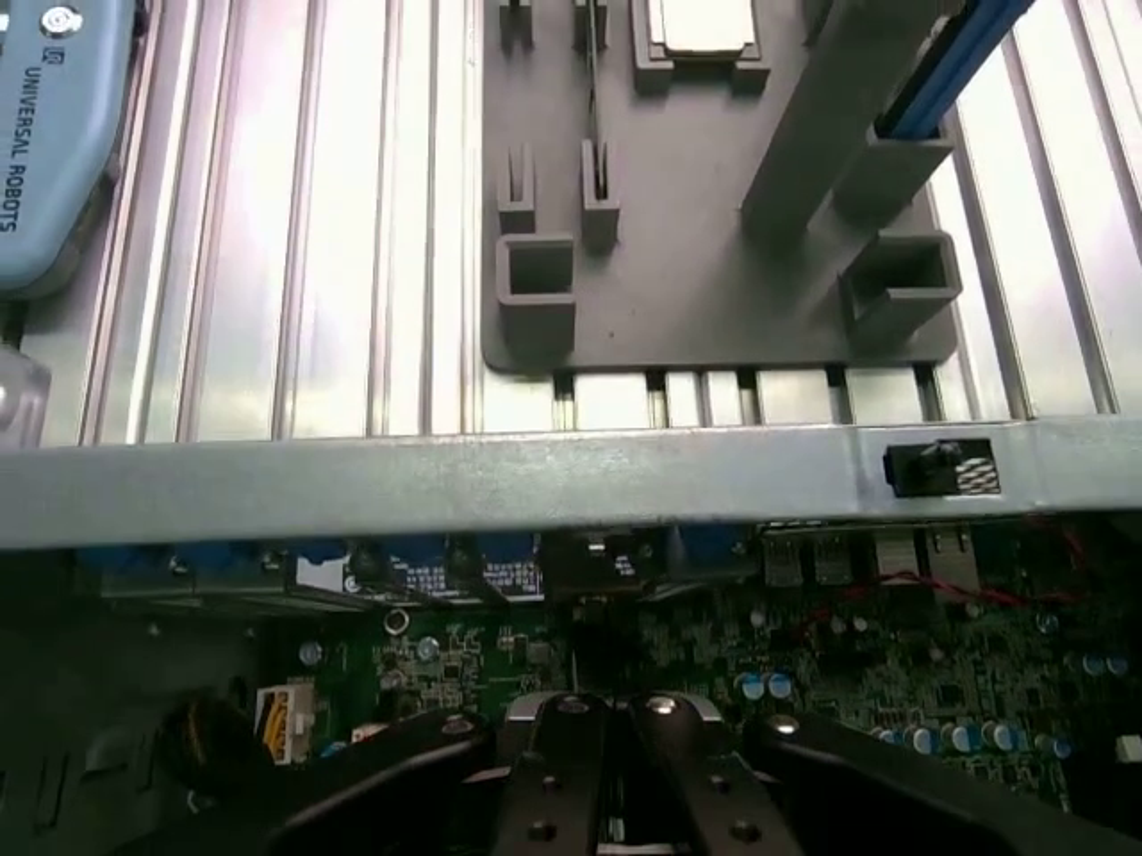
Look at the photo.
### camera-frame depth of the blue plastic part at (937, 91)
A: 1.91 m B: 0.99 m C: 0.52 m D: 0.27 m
D: 0.27 m

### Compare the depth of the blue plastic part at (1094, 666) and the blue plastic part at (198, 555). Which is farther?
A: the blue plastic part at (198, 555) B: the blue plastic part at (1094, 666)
B: the blue plastic part at (1094, 666)

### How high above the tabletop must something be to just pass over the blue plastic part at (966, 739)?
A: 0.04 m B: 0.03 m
B: 0.03 m

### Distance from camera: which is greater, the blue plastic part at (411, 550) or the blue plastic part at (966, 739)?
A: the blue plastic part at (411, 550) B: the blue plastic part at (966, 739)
B: the blue plastic part at (966, 739)

